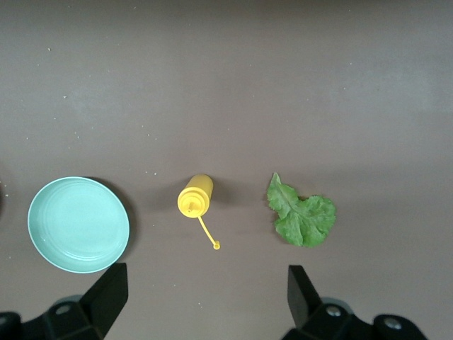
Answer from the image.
Which way is the lettuce leaf from the fingertips, left or right, and how far? Answer: Right 16.8cm.
Which way is the yellow squeeze bottle from the fingertips, left or right, and how far? Answer: Left 3.6cm.
I want to know how far the lettuce leaf is from the camera. Answer: Roughly 55.2cm.
Approach-axis distance from fingertips to the yellow squeeze bottle, please. Answer: Roughly 23.6cm.
